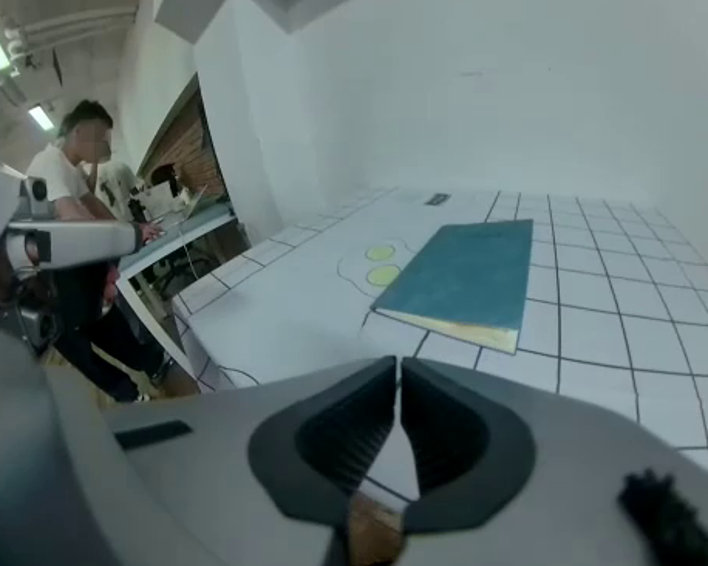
Prompt: How far away does the spot at (x=220, y=129) sit from the point where this was shot? Report lengths in centimeters.
Response: 74.3 centimeters

Prompt: Tell me the distance from the camera to the spot at (x=597, y=350). Report lengths in centimeters.
Response: 13.8 centimeters

Prompt: Verify: the spot at (x=413, y=122) has smaller depth from the camera than the spot at (x=266, y=337).
Response: no

Prompt: Along the viewing direction, how far away is the spot at (x=384, y=228)? Report lengths in centimeters.
Response: 42.9 centimeters

Prompt: Which of the spot at (x=217, y=297) and the spot at (x=385, y=181) is at the front, depth-wise?
Response: the spot at (x=217, y=297)

Prompt: The spot at (x=220, y=129) is how far from the spot at (x=385, y=181)? Report lengths in centimeters.
Response: 68.3 centimeters

